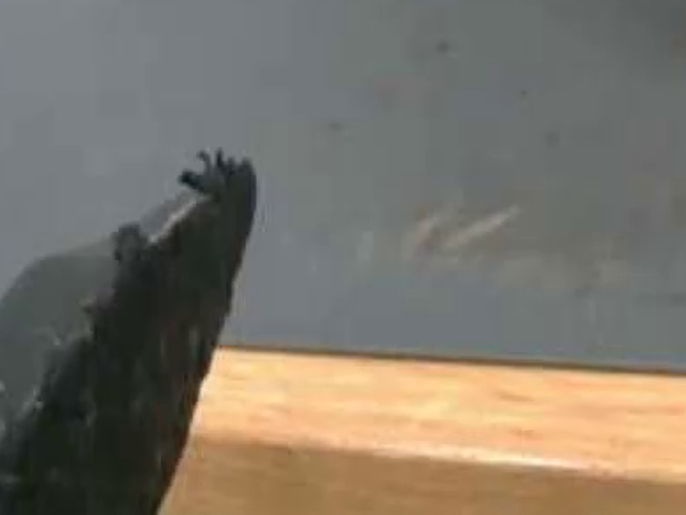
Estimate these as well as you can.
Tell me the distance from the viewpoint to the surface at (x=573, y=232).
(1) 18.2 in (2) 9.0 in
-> (2)
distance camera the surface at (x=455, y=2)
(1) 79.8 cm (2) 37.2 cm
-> (2)
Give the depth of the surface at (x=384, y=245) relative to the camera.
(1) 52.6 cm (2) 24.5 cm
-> (2)
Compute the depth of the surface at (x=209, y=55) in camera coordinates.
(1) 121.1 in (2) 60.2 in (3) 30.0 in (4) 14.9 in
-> (4)
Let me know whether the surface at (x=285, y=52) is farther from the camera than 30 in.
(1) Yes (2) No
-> (2)
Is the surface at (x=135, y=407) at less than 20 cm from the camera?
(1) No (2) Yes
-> (2)
